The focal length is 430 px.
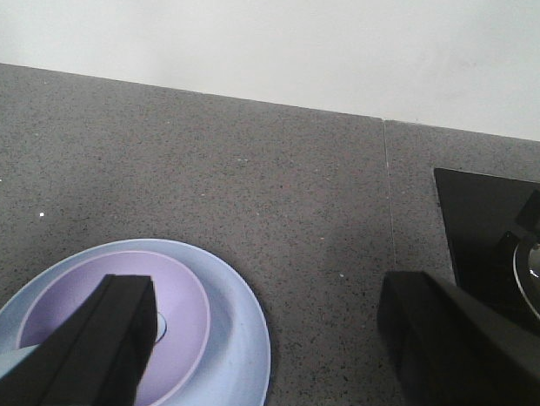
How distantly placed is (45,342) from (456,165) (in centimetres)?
55.8

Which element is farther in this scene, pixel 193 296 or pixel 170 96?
pixel 170 96

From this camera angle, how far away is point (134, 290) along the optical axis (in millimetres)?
100

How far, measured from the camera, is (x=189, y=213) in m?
0.47

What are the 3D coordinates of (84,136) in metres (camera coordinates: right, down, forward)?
(-0.237, -0.086, 0.551)

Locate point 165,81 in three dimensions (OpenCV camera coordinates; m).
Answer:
(-0.156, -0.182, 0.638)

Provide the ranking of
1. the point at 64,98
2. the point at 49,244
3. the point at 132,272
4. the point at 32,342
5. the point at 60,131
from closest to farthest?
the point at 32,342 < the point at 132,272 < the point at 49,244 < the point at 60,131 < the point at 64,98

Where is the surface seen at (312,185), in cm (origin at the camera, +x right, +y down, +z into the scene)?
(5.1, -2.2, 51.5)

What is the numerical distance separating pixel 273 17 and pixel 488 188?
34.1 cm

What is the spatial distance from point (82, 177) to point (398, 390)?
39.4cm

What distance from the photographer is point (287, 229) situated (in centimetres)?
46.2

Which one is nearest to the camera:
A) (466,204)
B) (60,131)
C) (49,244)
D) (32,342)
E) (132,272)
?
(32,342)

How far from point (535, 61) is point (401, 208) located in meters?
0.26

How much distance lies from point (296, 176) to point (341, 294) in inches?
6.60

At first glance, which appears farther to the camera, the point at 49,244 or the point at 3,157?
the point at 3,157

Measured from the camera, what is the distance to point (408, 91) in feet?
1.93

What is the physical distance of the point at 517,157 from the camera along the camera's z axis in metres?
0.58

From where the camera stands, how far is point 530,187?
533mm

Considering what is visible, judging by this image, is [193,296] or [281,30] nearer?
[193,296]

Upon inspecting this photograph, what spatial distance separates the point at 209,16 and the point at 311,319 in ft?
1.33

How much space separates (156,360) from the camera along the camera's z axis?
0.35 m

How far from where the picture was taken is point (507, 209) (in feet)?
1.65

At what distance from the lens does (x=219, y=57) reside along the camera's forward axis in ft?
1.96
